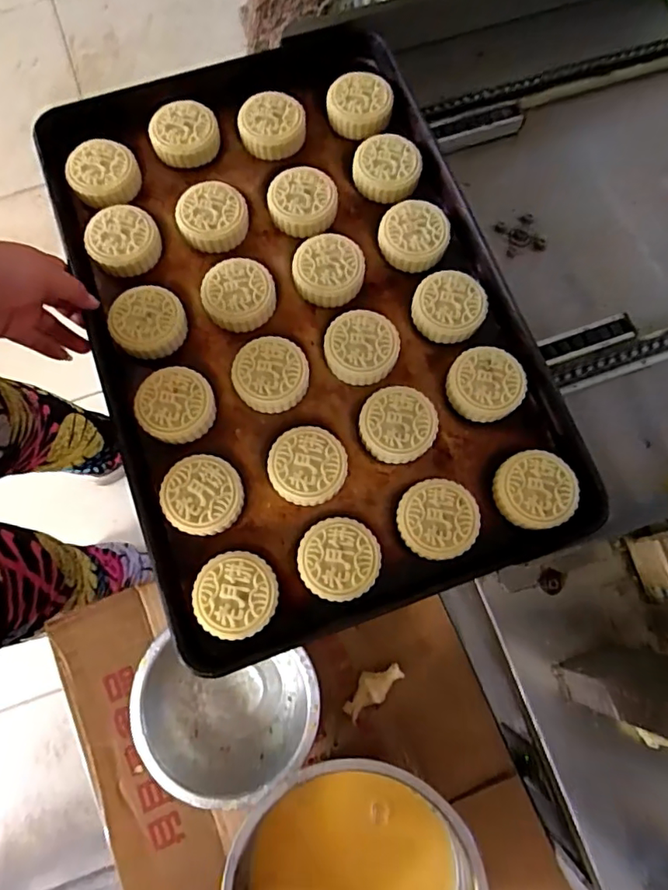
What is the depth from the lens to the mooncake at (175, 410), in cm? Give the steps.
Edge pixels: (133, 407), (216, 407)
Actual size across the view ≈ 7.8 cm
Size in the image = 216 − 133 = 83 px
Focal length ≈ 530 px
Distance = focal length × actual size ÷ size in the image = 530 × 7.8 ÷ 83 = 49.8 cm
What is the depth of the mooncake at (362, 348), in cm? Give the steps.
Edge pixels: (323, 348), (400, 348)
Actual size across the view ≈ 7.5 cm
Size in the image = 400 − 323 = 77 px
Distance = focal length × actual size ÷ size in the image = 530 × 7.5 ÷ 77 = 51.6 cm
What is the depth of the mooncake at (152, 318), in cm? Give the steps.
Edge pixels: (106, 322), (187, 322)
Actual size across the view ≈ 7.9 cm
Size in the image = 187 − 106 = 81 px
Distance = focal length × actual size ÷ size in the image = 530 × 7.9 ÷ 81 = 51.7 cm
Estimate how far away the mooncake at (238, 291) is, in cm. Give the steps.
Edge pixels: (199, 295), (276, 295)
Actual size across the view ≈ 7.6 cm
Size in the image = 276 − 199 = 77 px
Distance = focal length × actual size ÷ size in the image = 530 × 7.6 ÷ 77 = 52.3 cm
